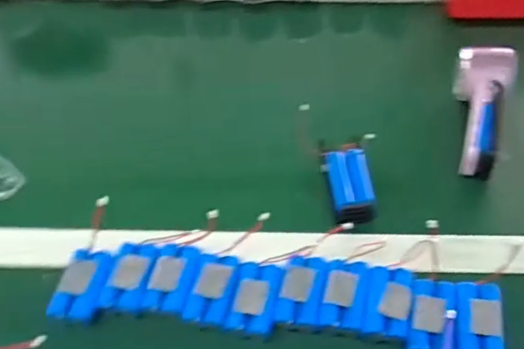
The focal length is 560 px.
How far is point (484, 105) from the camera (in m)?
0.547
